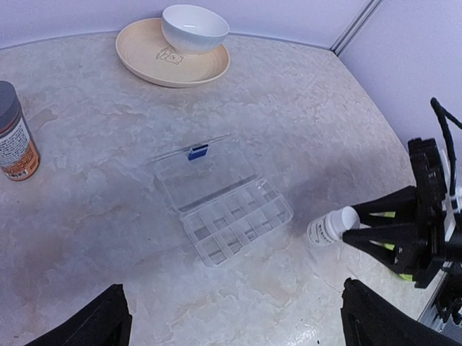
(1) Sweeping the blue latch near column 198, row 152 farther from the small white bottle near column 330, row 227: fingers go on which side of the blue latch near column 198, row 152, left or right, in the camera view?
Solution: Right.
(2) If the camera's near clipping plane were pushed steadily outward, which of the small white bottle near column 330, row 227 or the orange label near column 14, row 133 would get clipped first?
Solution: The orange label.
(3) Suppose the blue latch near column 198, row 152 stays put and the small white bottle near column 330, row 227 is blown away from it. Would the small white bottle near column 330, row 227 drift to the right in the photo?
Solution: Yes.
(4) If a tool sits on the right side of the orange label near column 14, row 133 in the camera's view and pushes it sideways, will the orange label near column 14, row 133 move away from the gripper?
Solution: Yes.
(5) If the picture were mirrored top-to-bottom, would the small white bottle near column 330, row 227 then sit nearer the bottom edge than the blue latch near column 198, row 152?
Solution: No.
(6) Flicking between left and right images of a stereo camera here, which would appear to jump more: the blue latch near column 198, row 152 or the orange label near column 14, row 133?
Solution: The orange label.
